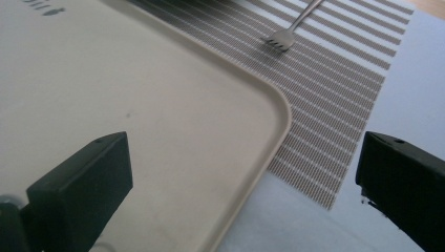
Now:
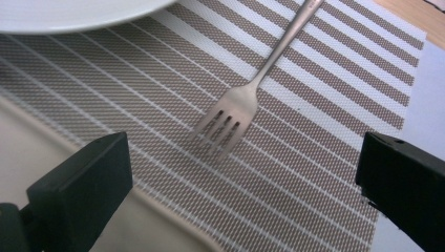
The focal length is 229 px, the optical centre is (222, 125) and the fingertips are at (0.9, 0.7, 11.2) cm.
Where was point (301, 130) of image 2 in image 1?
[322, 53]
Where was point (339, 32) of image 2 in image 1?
[347, 6]
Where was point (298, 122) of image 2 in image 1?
[320, 49]
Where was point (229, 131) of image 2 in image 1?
[277, 51]
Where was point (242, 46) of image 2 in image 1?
[282, 12]
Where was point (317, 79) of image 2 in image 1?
[332, 29]
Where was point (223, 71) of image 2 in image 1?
[271, 24]
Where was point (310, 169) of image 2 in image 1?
[329, 71]
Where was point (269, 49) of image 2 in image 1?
[298, 14]
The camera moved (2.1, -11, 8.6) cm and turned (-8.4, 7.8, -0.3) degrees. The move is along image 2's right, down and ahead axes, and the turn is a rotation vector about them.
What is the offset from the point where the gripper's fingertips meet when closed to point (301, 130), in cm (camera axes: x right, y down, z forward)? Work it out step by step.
In image 1: (322, 53)
Lens distortion: small
Corrected for the turn = (322, 53) rotated by (8.4, -7.8, 0.3) degrees = (292, 19)
Shift in y = 19 - 130 = -111 px
Pixels from centre = 19 - 125 = -106 px
Depth = (focal length × move down - pixels from centre × move ahead) / shift = (229 × (-11) - (-106) × 8.6) / (-111) = (-2519 - (-911.6)) / (-111) = -1607.4 / (-111) = 14.5 cm
Right of the camera = (x - centre x) × depth / focal length = (301 - 222) × 14.5 / 229 = 5.0 cm
Down from the camera = (y - centre y) × depth / focal length = (130 - 125) × 14.5 / 229 = 0.3 cm
From the fingertips = (right, down, depth) - fingertips = (5.0, 0.3, 14.5) - (0.9, 0.7, 11.2) = (4.1, -0.4, 3.3) cm
Would closing now pinch that exact spot? no
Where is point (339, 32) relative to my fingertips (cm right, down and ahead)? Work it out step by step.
In image 1: (347, 6)
Lens distortion: small
Corrected for the turn = (347, 6) rotated by (8.4, -7.8, 0.3) degrees = (319, -30)
Shift in y = -30 - 32 = -62 px
Pixels from centre = -30 - 125 = -155 px
Depth = (focal length × move down - pixels from centre × move ahead) / shift = (229 × (-11) - (-155) × 8.6) / (-62) = (-2519 - (-1333)) / (-62) = -1186 / (-62) = 19.1 cm
Right of the camera ≈ 9.9 cm
Down from the camera ≈ -7.9 cm
From the fingertips = (right, down, depth) - fingertips = (9.9, -7.9, 19.1) - (0.9, 0.7, 11.2) = (9.0, -8.6, 7.9) cm
Would closing now pinch that exact spot? no
